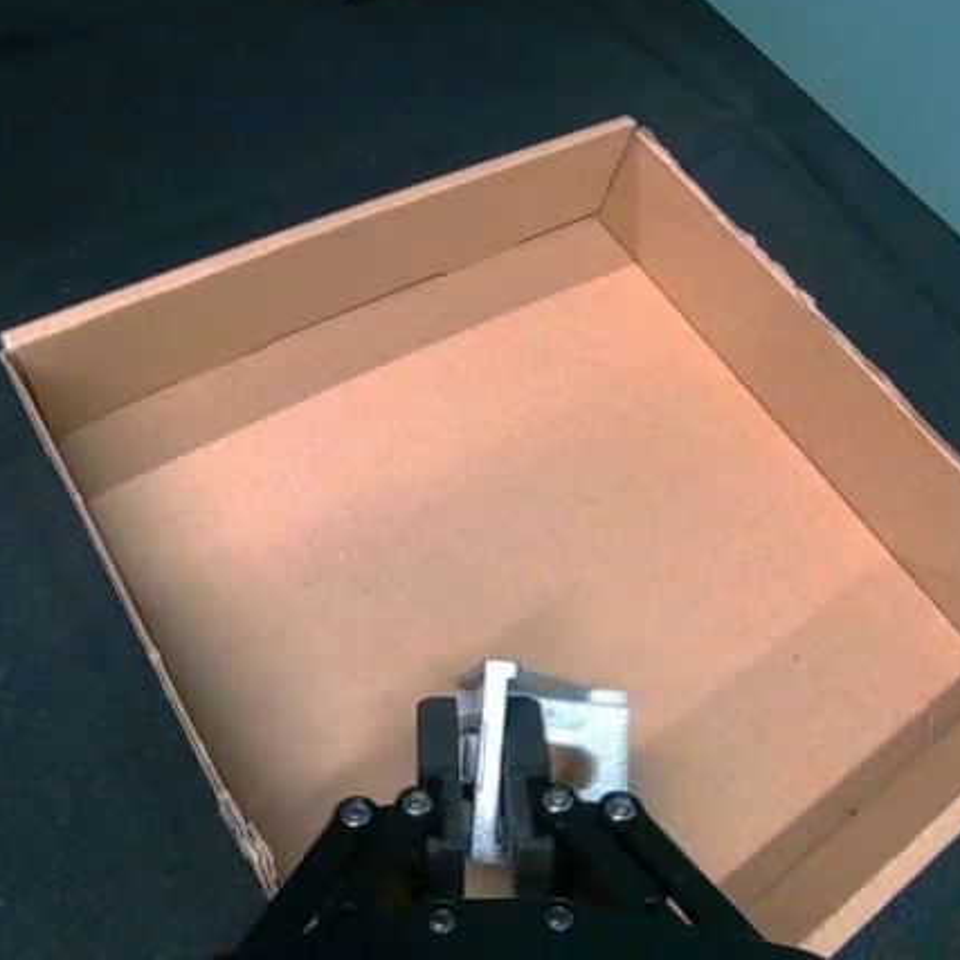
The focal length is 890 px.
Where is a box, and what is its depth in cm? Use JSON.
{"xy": [513, 408], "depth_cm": 26.7}
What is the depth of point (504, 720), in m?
0.149
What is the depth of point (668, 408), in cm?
27.7
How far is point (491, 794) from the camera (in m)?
0.144
